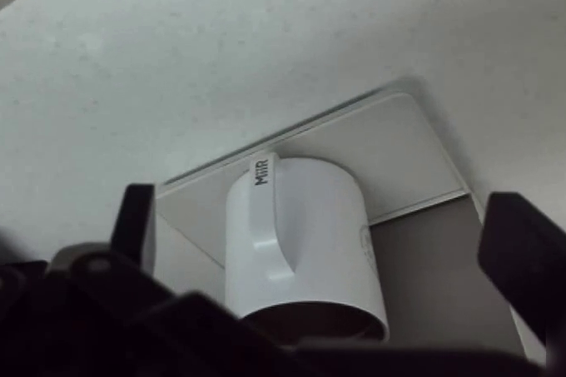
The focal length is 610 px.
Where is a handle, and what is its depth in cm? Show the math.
Pixel: (265, 162)
Endpoints: (258, 157), (275, 280)
Apparent size = sqrt((275 - 258)^2 + (280 - 157)^2) = 124 px
Physical size: about 6.5 cm
Distance from the camera = focal length * physical size / apparent size = 610 * 6.5 / 124 = 32.0 cm
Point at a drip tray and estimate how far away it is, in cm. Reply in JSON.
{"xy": [373, 136], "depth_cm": 34.7}
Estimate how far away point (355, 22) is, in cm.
31.9
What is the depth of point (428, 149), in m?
0.35
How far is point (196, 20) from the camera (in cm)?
32.3
